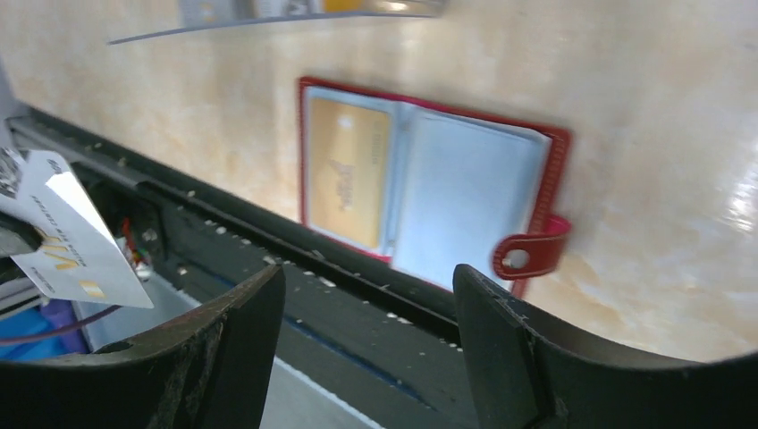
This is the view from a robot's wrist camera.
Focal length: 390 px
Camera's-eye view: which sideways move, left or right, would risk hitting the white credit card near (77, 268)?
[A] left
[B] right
A
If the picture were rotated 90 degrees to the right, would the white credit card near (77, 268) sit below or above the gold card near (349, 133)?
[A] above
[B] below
A
